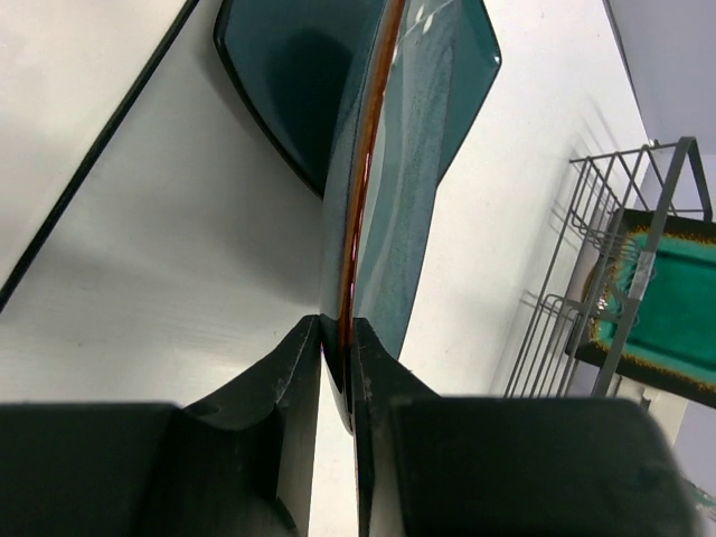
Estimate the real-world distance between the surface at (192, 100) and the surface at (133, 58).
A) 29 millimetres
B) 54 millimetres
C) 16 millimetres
A
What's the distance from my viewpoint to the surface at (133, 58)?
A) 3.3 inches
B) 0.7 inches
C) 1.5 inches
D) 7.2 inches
D
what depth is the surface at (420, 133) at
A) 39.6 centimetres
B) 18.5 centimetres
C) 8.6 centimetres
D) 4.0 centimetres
B
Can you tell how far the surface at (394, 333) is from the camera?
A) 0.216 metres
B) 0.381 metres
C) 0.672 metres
A
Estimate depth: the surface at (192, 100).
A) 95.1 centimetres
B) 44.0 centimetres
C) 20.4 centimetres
C
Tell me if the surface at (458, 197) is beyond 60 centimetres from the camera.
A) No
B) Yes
A
